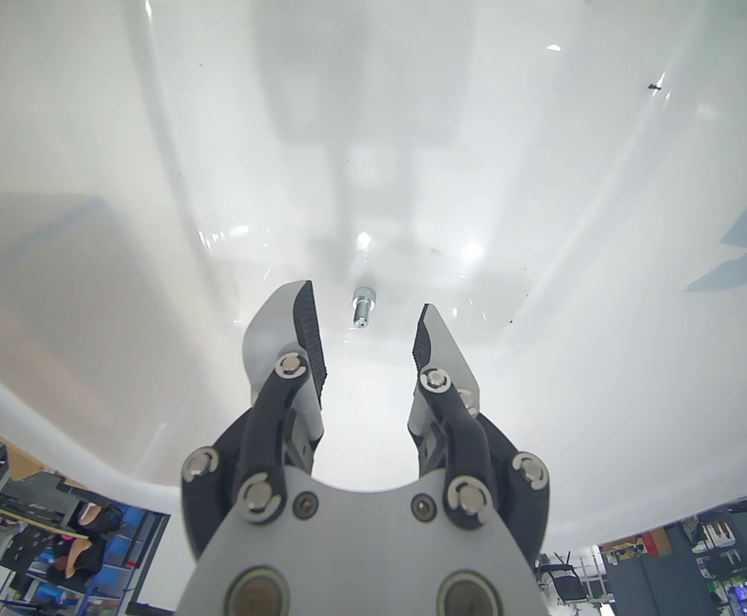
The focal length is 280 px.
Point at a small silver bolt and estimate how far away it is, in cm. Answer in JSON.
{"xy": [363, 305], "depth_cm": 14.2}
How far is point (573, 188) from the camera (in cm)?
10.7
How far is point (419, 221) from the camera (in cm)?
12.1
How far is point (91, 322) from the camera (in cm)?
12.0
